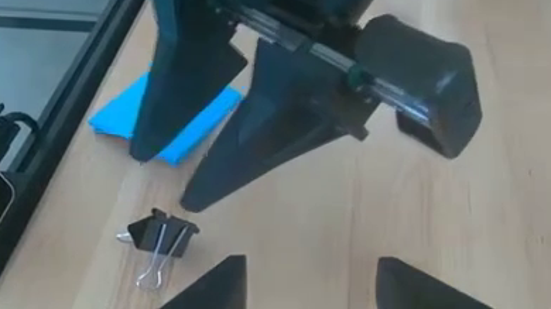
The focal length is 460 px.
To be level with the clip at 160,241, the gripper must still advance 11.4 cm.
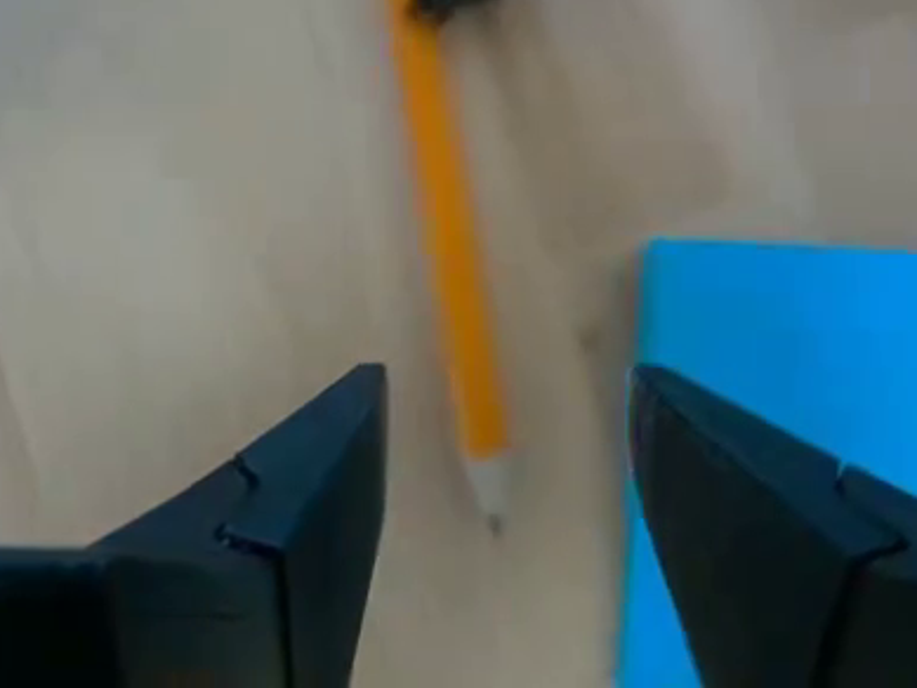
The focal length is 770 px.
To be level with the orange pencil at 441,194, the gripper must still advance 3.3 cm.
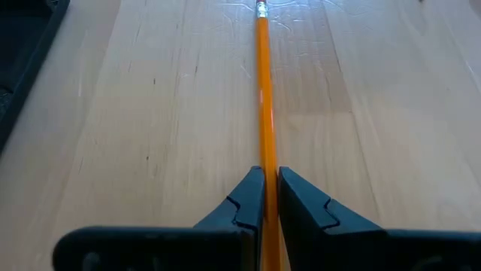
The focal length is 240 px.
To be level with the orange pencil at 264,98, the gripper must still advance 1.3 cm.
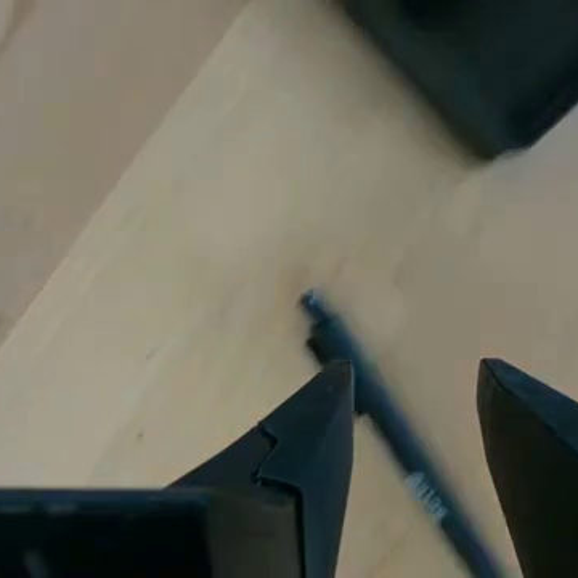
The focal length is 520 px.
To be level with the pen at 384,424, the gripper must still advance 4.4 cm.
